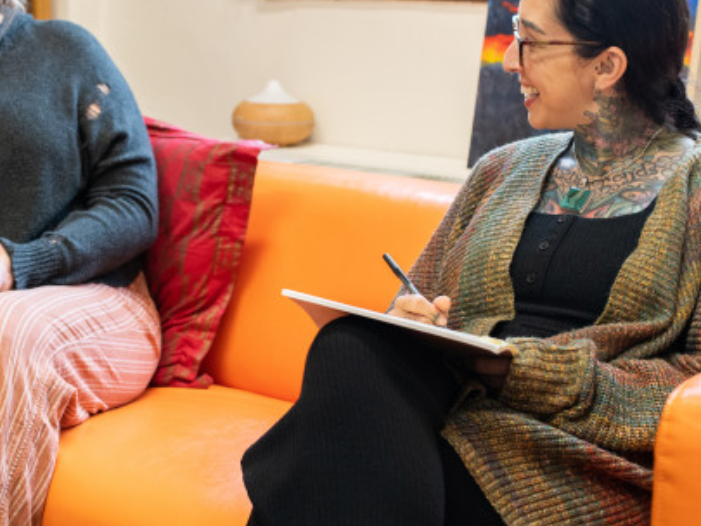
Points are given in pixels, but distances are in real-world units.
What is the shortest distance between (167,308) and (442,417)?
74cm

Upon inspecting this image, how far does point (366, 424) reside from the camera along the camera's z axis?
123 cm

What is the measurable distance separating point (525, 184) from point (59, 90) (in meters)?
0.77

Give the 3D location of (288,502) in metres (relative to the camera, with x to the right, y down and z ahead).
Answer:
(-0.06, 0.24, 1.23)

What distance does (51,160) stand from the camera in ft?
6.04

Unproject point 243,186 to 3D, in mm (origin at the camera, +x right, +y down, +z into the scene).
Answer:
(-174, -125, 1943)

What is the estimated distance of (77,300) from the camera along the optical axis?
1.74 metres

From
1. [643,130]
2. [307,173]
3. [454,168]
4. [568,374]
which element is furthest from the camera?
[454,168]

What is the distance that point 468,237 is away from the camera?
5.24 feet

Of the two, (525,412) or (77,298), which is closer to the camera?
(525,412)

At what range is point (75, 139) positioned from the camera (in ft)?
6.14

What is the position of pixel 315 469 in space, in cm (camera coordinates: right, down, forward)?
(-4, 21, 123)

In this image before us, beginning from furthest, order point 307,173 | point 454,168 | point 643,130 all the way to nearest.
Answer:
point 454,168, point 307,173, point 643,130

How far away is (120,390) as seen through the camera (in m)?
1.76

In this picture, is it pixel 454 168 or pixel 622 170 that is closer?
pixel 622 170

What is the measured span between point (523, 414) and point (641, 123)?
44 centimetres

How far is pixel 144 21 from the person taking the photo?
2.98m

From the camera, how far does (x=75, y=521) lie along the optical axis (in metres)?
1.53

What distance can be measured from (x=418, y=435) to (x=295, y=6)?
1674 mm

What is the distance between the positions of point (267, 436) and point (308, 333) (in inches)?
22.8

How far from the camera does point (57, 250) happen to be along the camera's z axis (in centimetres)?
175

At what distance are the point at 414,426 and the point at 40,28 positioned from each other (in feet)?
3.55
